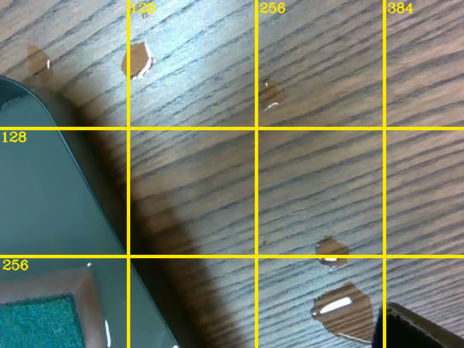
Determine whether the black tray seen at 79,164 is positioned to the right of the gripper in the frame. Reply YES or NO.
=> NO.
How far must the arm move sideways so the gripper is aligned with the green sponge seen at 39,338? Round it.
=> In the left-right direction, the green sponge seen at 39,338 is displaced from the claw by 7 centimeters left.
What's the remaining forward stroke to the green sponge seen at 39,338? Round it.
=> Counting only the direction the gripper points, the green sponge seen at 39,338 is ahead of the jaw tips by 7 centimeters.
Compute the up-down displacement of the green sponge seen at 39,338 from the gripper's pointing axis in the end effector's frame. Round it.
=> Looking through the wrist camera, the vertical separation between the gripper's forward line and the green sponge seen at 39,338 is 8 centimeters down.
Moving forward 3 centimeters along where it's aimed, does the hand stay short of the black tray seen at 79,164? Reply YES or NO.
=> YES.
